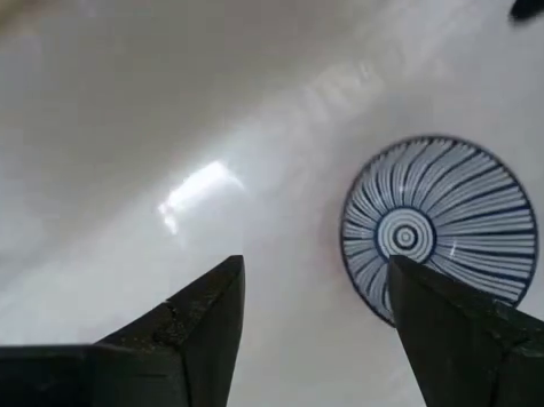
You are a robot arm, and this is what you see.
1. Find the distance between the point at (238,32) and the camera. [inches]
~12.0 inches.
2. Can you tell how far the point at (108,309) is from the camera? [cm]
~28.0 centimetres.
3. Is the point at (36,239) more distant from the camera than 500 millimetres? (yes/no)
No.
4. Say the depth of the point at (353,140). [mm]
~294 millimetres.
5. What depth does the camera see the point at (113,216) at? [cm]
~28.6 centimetres.
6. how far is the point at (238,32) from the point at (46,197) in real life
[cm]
~19.9 centimetres.
